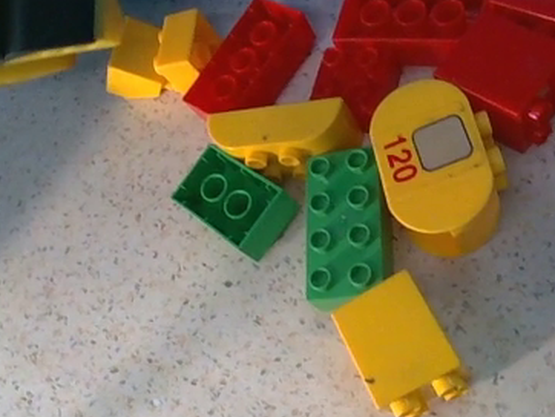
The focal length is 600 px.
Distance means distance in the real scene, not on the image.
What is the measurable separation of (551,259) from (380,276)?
63 mm

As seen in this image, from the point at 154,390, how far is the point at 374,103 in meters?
0.161

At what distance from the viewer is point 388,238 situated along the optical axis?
0.243m

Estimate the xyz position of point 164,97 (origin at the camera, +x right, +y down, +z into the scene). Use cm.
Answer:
(-6.2, -6.0, 33.5)

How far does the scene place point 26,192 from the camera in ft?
1.161

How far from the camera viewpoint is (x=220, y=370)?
0.260 m

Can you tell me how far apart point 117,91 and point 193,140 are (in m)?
0.060

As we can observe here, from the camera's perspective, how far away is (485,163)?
21.2 centimetres

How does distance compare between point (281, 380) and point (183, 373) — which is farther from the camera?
point (183, 373)

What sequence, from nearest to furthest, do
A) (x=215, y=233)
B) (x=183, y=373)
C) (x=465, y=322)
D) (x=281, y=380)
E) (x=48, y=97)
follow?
(x=465, y=322)
(x=281, y=380)
(x=183, y=373)
(x=215, y=233)
(x=48, y=97)

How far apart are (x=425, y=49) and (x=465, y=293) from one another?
10.3cm

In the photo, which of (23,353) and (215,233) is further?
(23,353)

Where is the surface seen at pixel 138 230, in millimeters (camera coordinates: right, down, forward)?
(-71, 12, 308)

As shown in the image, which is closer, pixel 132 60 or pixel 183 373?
pixel 183 373

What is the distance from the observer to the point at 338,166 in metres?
0.250

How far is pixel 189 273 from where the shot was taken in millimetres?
285

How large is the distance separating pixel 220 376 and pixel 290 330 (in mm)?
38

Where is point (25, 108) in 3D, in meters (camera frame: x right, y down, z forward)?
(-0.159, -0.063, 0.383)

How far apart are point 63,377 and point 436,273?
0.618 feet

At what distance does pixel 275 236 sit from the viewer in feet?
0.870

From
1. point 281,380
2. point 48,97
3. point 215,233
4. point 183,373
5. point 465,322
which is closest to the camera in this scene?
point 465,322

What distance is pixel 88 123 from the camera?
354 millimetres

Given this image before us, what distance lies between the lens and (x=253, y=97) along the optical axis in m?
0.286
